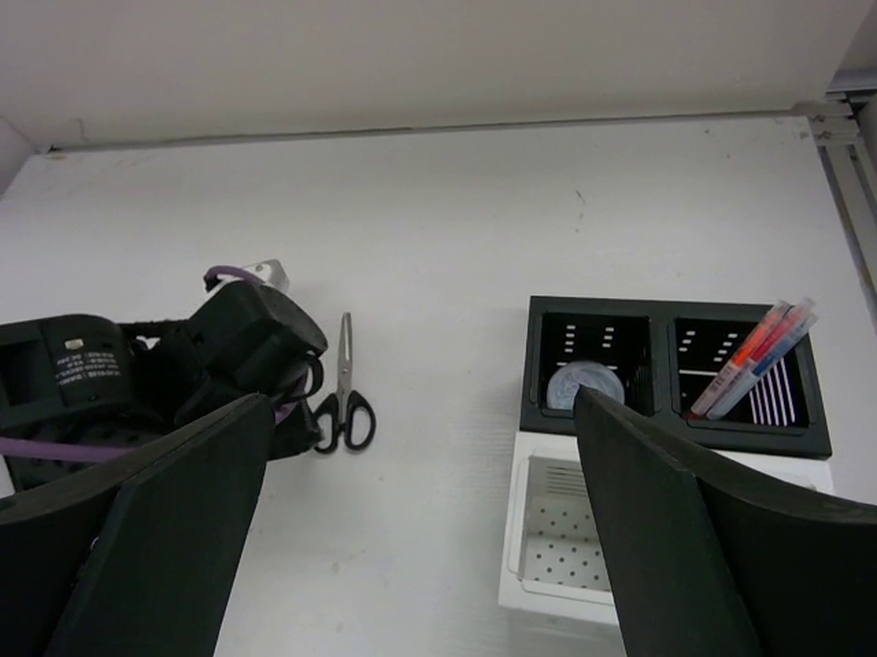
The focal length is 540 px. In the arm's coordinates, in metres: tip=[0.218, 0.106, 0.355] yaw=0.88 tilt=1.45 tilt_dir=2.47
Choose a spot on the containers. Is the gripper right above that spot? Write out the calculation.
Containers: at (663, 310)
Where the gripper would land: (507, 582)
Offset right in the image ≈ 0.131 m
Offset up in the image ≈ 0.157 m
Image right, in the arm's axes = (cos(yaw), sin(yaw)) = (cos(0.88), sin(0.88)) = (0.637, 0.771)
Image up, in the arm's axes = (-sin(yaw), cos(yaw)) = (-0.771, 0.637)
Move = offset right × image right + offset up × image up = 0.131 × (0.637, 0.771) + 0.157 × (-0.771, 0.637) = (-0.038, 0.201) m
Goal = tip + move = (0.218, 0.106) + (-0.038, 0.201) = (0.180, 0.307) m
Distance to move = √((-0.038)² + 0.201²) = 0.205 m
Lined up (within 0.02 m)? 0.205 ≥ 0.02, so no
